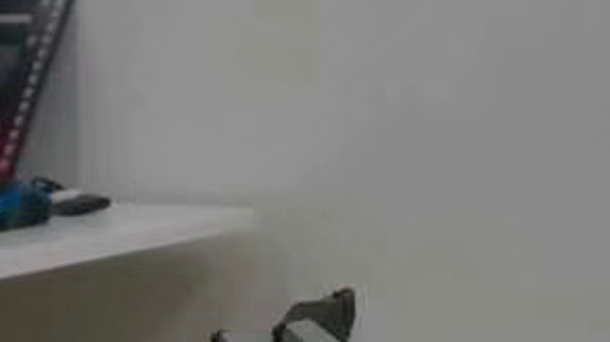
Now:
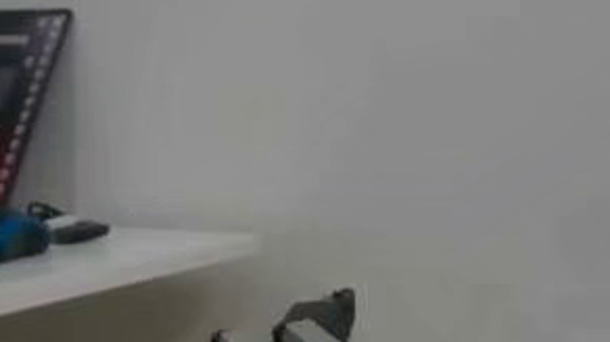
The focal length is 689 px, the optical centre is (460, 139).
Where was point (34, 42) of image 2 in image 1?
[37, 21]
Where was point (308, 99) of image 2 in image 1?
[305, 78]
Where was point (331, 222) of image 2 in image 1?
[327, 199]
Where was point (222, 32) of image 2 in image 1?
[221, 12]
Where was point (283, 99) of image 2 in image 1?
[281, 78]
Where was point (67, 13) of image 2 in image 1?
out of view
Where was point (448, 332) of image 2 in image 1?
[441, 307]
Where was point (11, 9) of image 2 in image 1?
out of view
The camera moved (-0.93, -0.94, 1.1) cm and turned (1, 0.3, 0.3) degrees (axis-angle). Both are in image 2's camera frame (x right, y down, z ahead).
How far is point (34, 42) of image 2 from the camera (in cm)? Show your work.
In image 1: (37, 21)
Lens distortion: small
Corrected for the turn = (37, 21) rotated by (-1, -0.3, -0.3) degrees = (33, 35)
Disparity in y = 35 - 42 = -7 px, too small to triangulate
Depth by eye ≈ 74.5 cm
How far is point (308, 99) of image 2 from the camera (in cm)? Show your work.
In image 1: (305, 78)
Lens distortion: small
Corrected for the turn = (305, 78) rotated by (-1, -0.3, -0.3) degrees = (301, 91)
Disparity in y = 91 - 99 = -8 px, too small to triangulate
Depth by eye ≈ 70.9 cm
